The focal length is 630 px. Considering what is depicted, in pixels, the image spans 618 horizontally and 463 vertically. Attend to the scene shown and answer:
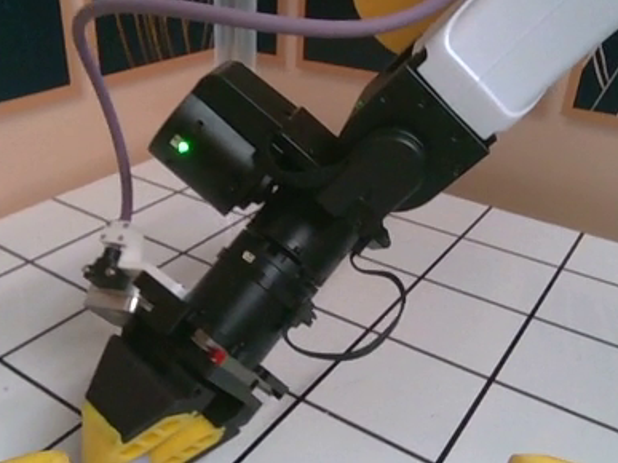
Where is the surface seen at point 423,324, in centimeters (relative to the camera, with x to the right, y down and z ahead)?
(9.3, 7.6, 51.5)

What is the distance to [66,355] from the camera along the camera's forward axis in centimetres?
45.6

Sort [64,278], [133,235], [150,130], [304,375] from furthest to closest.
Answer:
1. [150,130]
2. [64,278]
3. [304,375]
4. [133,235]

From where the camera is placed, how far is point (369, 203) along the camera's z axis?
1.016 feet

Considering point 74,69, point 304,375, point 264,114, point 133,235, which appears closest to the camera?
point 264,114

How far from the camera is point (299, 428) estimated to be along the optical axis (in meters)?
0.405

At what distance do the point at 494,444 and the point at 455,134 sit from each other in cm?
21.6

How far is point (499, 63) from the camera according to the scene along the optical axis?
0.283 meters

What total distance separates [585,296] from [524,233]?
11.7cm

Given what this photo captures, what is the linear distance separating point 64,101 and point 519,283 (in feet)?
1.679

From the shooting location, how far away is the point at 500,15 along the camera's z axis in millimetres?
276

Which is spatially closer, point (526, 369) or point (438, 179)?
point (438, 179)

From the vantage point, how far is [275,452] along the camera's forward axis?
1.266ft

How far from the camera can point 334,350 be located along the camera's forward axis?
0.481 metres

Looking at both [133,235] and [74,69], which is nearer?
[133,235]

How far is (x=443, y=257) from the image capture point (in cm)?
61.5

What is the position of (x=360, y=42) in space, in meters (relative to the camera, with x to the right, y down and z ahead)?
(0.064, -0.239, 0.813)

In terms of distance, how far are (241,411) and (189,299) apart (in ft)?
0.225

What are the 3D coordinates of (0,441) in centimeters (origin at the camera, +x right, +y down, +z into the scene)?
(-19.3, 13.1, 38.0)

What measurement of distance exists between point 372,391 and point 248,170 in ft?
0.639

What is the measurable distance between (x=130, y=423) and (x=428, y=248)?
397 millimetres

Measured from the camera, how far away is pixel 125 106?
77.0cm

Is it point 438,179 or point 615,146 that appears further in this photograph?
point 615,146
